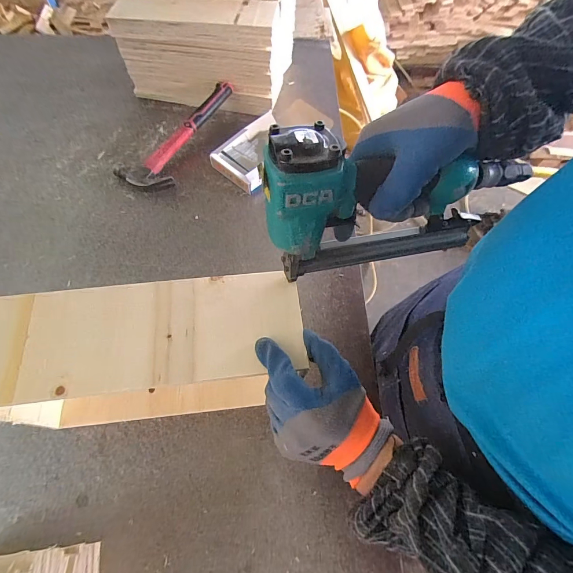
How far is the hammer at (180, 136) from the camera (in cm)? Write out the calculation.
Opposite edges: (122, 180), (232, 87)
Actual size parallel to the image plane ~ 32.0 cm
Apparent size = sqrt((232 - 122)**2 + (180 - 87)**2) = 144 px
Focal length ~ 340 px
Depth = focal length * actual size / apparent size = 340 * 32.0 / 144 = 75.6 cm
